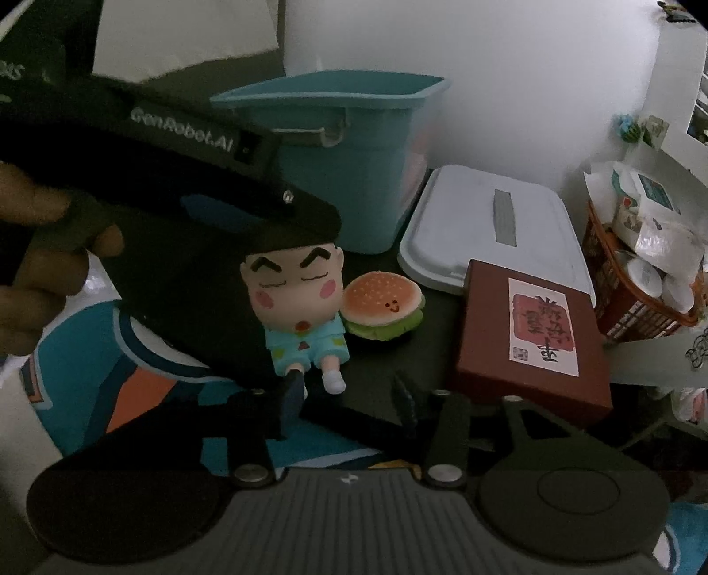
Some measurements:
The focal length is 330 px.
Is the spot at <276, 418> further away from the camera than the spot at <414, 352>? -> no
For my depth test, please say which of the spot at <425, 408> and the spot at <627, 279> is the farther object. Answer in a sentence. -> Between the spot at <425, 408> and the spot at <627, 279>, the one lying at greater depth is the spot at <627, 279>.
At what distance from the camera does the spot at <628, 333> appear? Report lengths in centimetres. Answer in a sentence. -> The camera depth at the spot at <628, 333> is 26.0 cm.
